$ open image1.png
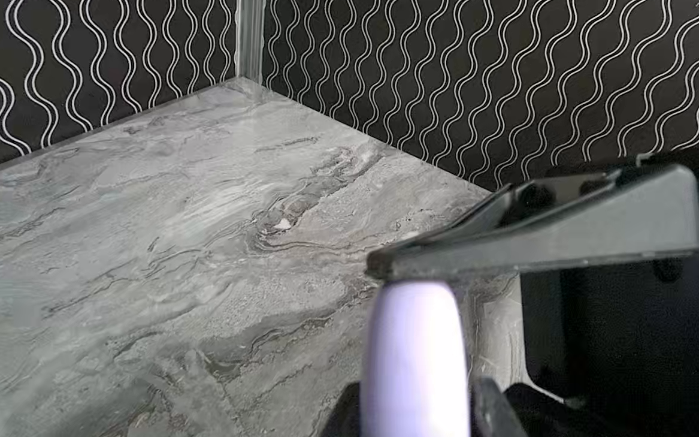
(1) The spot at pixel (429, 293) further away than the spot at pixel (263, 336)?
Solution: no
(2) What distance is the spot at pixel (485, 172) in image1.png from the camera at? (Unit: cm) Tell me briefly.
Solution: 75.4 cm from the camera.
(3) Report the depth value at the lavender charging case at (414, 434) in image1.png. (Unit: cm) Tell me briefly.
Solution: Somewhere near 7.4 cm.
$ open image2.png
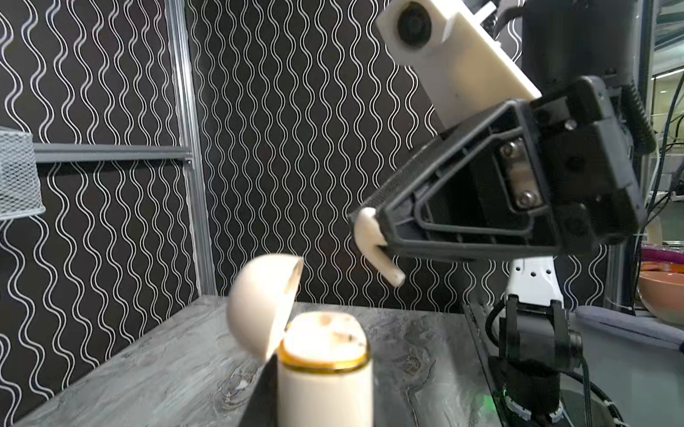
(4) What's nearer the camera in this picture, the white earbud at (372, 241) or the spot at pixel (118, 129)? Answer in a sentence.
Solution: The white earbud at (372, 241) sits closer.
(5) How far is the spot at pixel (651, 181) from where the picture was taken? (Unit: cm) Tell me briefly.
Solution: 58.1 cm, roughly.
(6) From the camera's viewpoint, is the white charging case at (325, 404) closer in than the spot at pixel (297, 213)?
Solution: yes
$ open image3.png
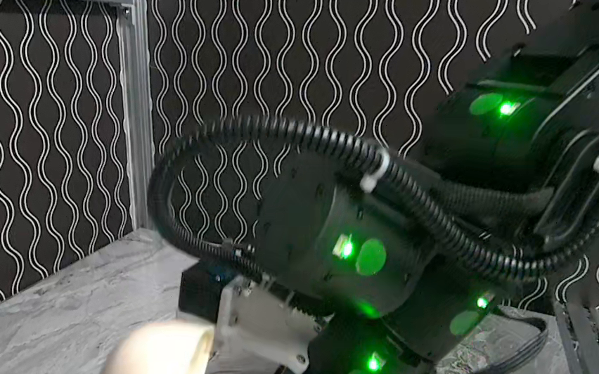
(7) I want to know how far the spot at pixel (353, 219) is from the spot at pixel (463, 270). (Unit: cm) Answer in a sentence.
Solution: The distance is about 6.2 cm.
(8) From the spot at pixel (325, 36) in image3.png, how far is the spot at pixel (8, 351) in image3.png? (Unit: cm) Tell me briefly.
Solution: Approximately 59.8 cm.
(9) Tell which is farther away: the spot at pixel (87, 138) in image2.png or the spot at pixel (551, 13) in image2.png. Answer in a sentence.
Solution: The spot at pixel (87, 138) in image2.png is farther.
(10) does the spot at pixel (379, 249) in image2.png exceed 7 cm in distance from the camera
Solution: yes
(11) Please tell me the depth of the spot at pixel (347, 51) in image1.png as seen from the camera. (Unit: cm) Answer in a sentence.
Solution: It's about 78.8 cm away.
